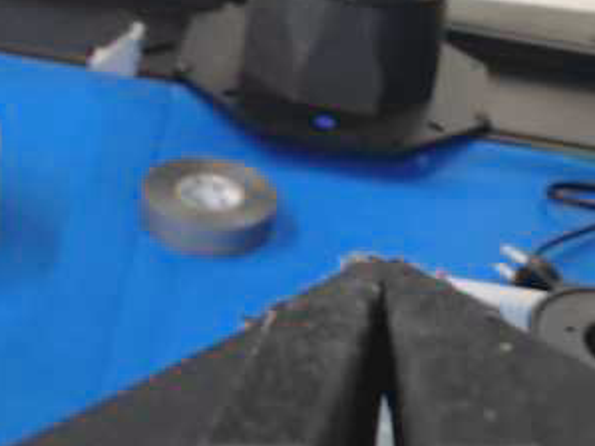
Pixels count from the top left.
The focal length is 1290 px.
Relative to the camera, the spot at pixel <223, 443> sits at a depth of 3.6 in.
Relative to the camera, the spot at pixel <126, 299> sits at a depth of 24.9 in.
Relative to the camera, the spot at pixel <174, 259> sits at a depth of 26.1 in.
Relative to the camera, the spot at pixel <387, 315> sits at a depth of 5.3 in.
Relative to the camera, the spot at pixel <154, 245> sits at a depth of 26.5 in.
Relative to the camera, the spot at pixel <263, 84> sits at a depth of 31.8 in.
